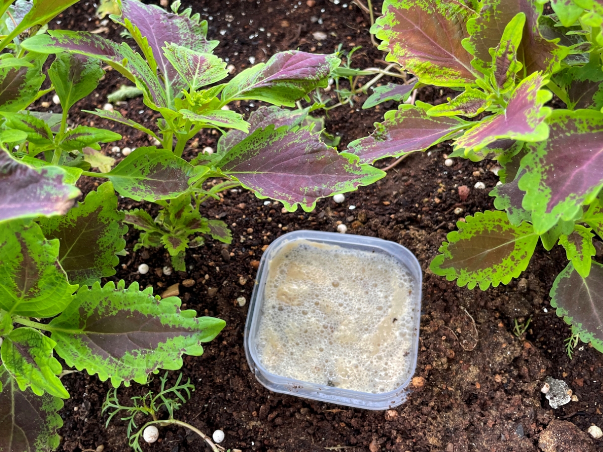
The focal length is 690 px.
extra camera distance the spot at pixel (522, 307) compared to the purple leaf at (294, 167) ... 0.090 metres
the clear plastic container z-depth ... 0.399 metres
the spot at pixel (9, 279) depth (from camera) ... 0.298 metres
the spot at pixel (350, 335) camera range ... 0.423 metres
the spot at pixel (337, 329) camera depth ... 0.426 metres
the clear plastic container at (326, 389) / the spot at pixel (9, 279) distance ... 0.188 metres
